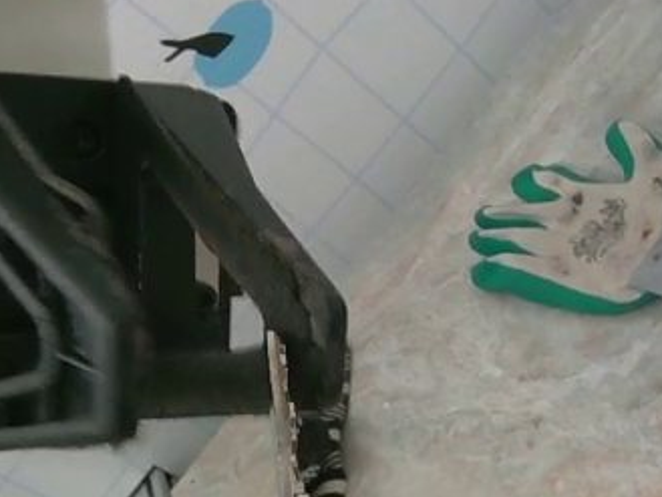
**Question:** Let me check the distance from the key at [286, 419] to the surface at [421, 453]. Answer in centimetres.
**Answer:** 40.0

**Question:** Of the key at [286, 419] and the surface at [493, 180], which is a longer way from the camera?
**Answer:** surface at [493, 180]

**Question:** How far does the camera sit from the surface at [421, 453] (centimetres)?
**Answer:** 48.5

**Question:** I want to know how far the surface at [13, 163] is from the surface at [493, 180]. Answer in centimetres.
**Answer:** 53.3

